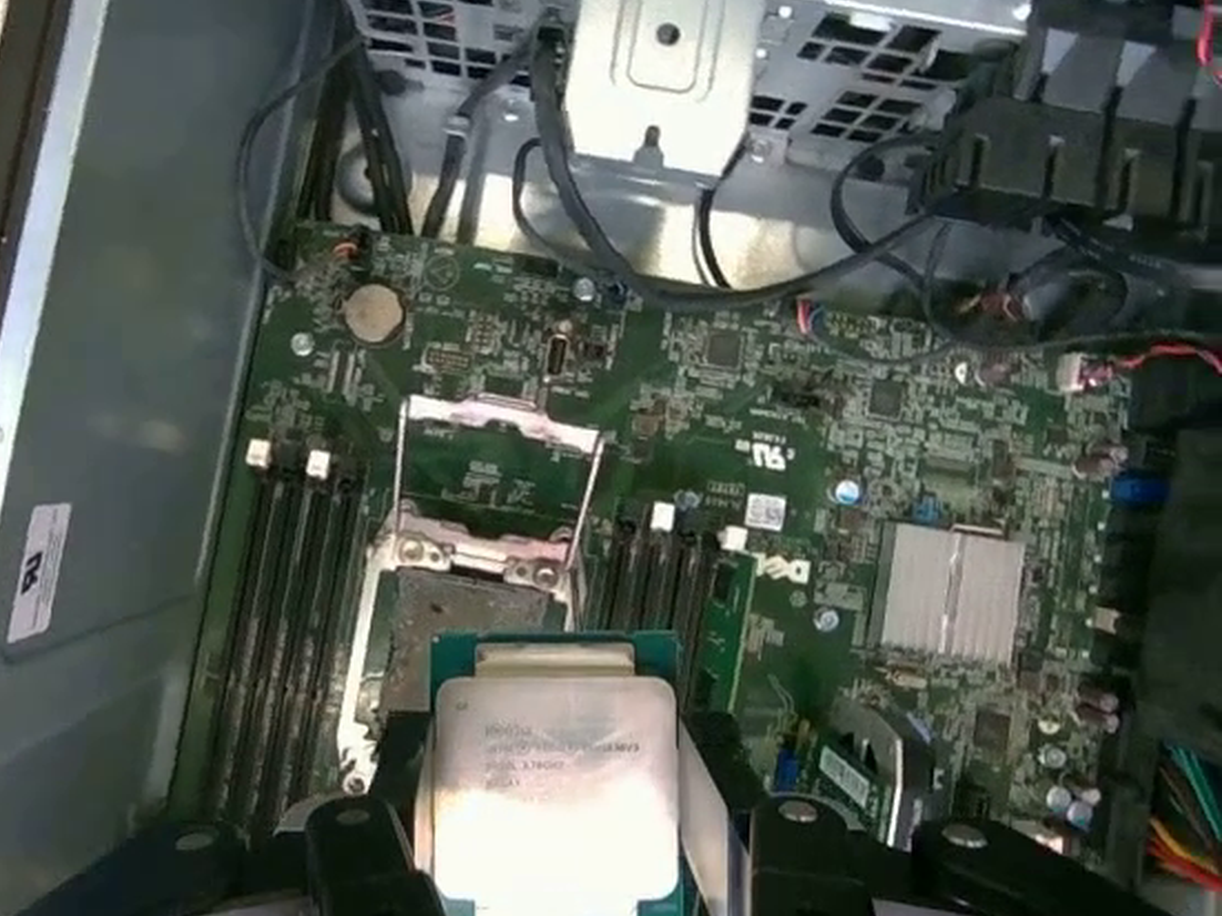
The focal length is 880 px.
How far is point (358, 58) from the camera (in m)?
0.32
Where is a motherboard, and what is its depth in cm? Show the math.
Position in the image: (854, 533)
Opposite edges: (219, 514), (1088, 659)
Apparent size = sqrt((1088 - 219)^2 + (659 - 514)^2) = 881 px
Physical size: about 30.2 cm
Depth = focal length * physical size / apparent size = 880 * 30.2 / 881 = 30.2 cm
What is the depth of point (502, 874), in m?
0.15
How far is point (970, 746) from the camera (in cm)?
29.6
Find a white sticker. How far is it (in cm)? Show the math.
Position in the image: (47, 537)
Opposite edges: (27, 636), (52, 503)
Apparent size = sqrt((52 - 27)^2 + (636 - 503)^2) = 135 px
Physical size: about 3.0 cm
Depth = focal length * physical size / apparent size = 880 * 3.0 / 135 = 19.6 cm
